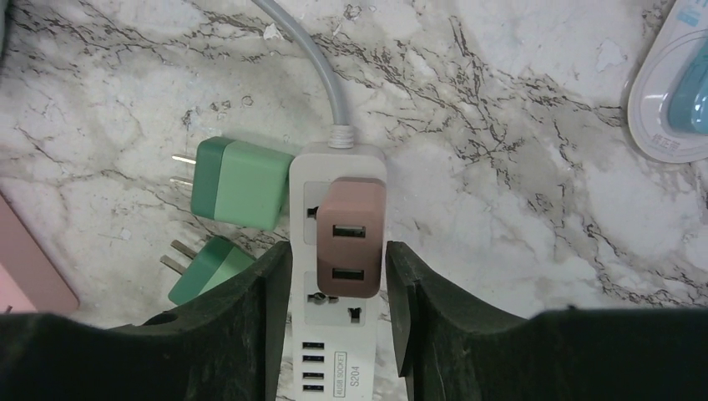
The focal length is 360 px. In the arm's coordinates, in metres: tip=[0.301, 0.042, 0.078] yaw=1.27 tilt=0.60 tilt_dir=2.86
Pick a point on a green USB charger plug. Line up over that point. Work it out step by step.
Green USB charger plug: pixel (240, 183)
Where the gripper would land: (340, 247)
Offset right in the picture: about -0.052 m
Offset up in the picture: about 0.018 m
Picture right, in the arm's axes = (cos(yaw), sin(yaw)) = (cos(1.27), sin(1.27)) = (0.296, 0.955)
Picture up, in the arm's axes = (-sin(yaw), cos(yaw)) = (-0.955, 0.296)
Move = offset right * picture right + offset up * picture up = -0.052 * (0.296, 0.955) + 0.018 * (-0.955, 0.296) = (-0.033, -0.044) m
New position = tip + move = (0.301, 0.042) + (-0.033, -0.044) = (0.268, -0.002) m
Length of the move = sqrt((-0.033)^2 + (-0.044)^2) = 0.055 m
Already lined up (within 0.02 m)? 0.055 >= 0.02, so no
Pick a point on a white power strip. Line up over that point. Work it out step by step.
White power strip: pixel (332, 321)
Where the gripper would land: (340, 247)
Offset right in the picture: about -0.007 m
Offset up in the picture: about -0.061 m
Picture right, in the arm's axes = (cos(yaw), sin(yaw)) = (cos(1.27), sin(1.27)) = (0.296, 0.955)
Picture up, in the arm's axes = (-sin(yaw), cos(yaw)) = (-0.955, 0.296)
Move = offset right * picture right + offset up * picture up = -0.007 * (0.296, 0.955) + (-0.061) * (-0.955, 0.296) = (0.056, -0.025) m
New position = tip + move = (0.301, 0.042) + (0.056, -0.025) = (0.357, 0.017) m
Length of the move = sqrt(0.056^2 + (-0.025)^2) = 0.061 m
Already lined up (within 0.02 m)? 0.061 >= 0.02, so no
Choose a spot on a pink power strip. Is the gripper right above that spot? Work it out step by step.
Pink power strip: pixel (35, 291)
Where the gripper would land: (340, 247)
Offset right in the picture: about -0.181 m
Offset up in the picture: about -0.047 m
Picture right, in the arm's axes = (cos(yaw), sin(yaw)) = (cos(1.27), sin(1.27)) = (0.296, 0.955)
Picture up, in the arm's axes = (-sin(yaw), cos(yaw)) = (-0.955, 0.296)
Move = offset right * picture right + offset up * picture up = -0.181 * (0.296, 0.955) + (-0.047) * (-0.955, 0.296) = (-0.009, -0.187) m
New position = tip + move = (0.301, 0.042) + (-0.009, -0.187) = (0.292, -0.145) m
Length of the move = sqrt((-0.009)^2 + (-0.187)^2) = 0.187 m
Lined up (within 0.02 m)? 0.187 >= 0.02, so no
